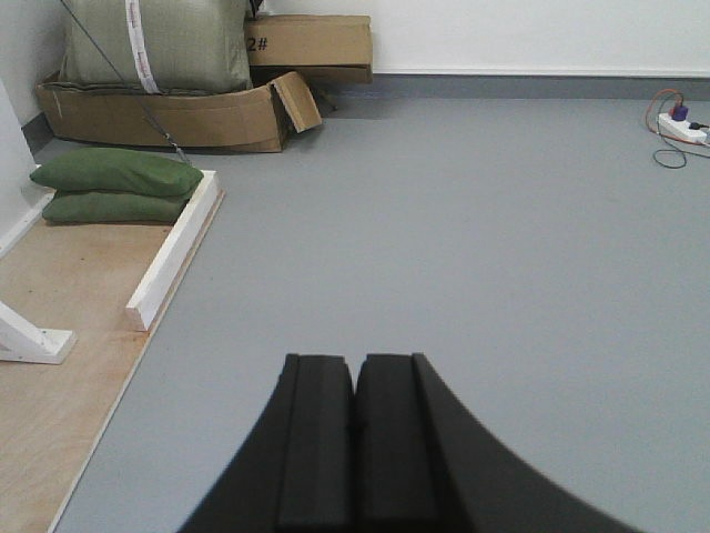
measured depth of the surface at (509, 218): 174 centimetres
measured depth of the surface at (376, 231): 169 centimetres
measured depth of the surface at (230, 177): 197 centimetres
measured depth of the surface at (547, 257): 158 centimetres
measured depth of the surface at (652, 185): 187 centimetres
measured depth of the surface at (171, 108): 198 centimetres
